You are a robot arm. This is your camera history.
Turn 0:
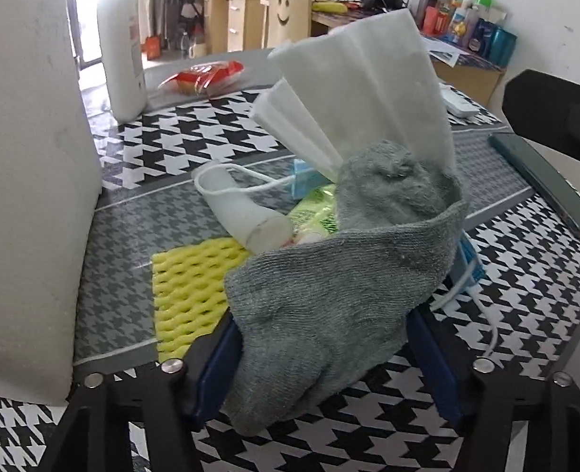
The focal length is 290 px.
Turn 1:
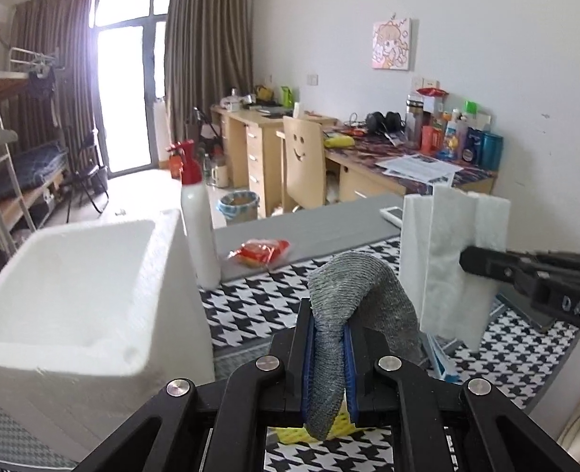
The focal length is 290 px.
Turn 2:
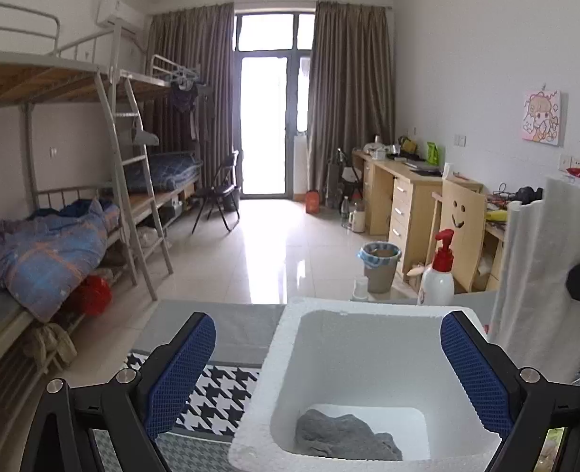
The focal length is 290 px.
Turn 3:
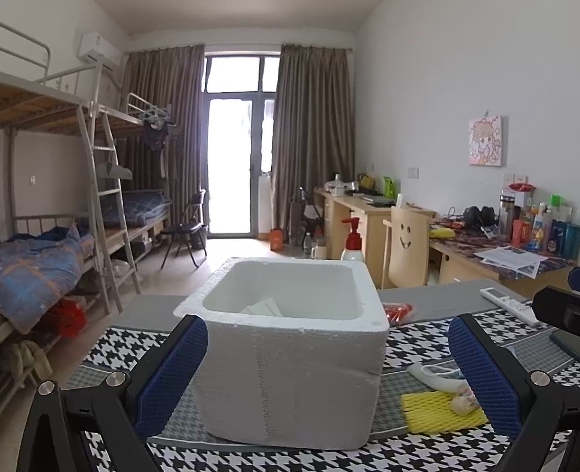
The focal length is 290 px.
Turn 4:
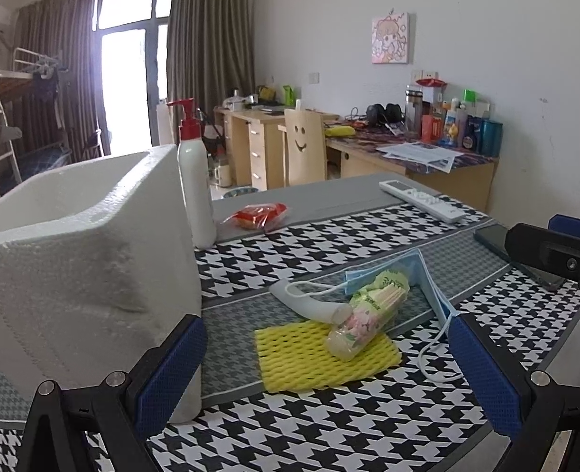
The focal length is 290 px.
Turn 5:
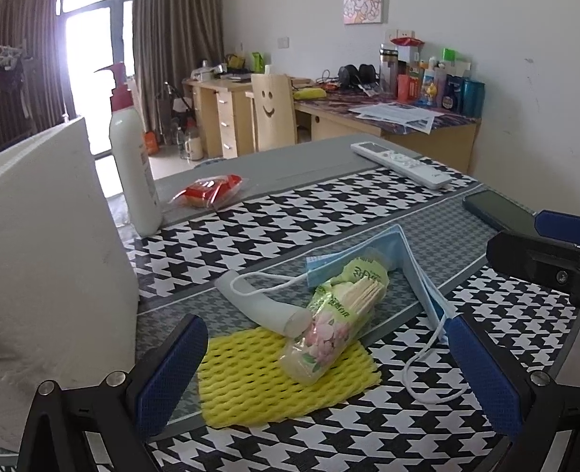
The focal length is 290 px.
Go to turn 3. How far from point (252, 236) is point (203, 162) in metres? 1.252
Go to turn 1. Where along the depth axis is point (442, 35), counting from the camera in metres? 0.985
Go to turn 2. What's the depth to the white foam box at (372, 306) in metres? 0.254
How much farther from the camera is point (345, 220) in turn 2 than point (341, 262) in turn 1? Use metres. 3.057
